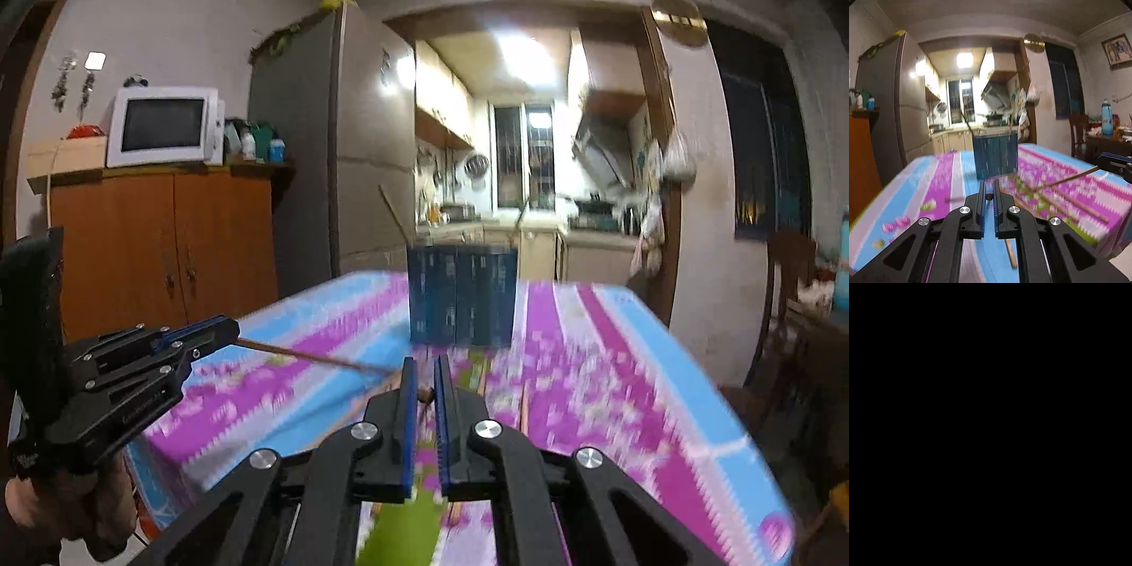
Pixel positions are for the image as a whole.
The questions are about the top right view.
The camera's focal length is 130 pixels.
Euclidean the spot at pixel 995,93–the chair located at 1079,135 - 1.70 m
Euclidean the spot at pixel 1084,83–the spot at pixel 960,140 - 2.98 m
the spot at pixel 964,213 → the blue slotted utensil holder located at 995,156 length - 0.33 m
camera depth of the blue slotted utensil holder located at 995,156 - 0.40 m
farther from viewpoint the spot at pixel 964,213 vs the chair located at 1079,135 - The chair located at 1079,135
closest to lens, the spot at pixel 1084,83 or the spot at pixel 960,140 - The spot at pixel 1084,83
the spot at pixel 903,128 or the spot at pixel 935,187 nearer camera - The spot at pixel 935,187
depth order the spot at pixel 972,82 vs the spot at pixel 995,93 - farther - The spot at pixel 972,82
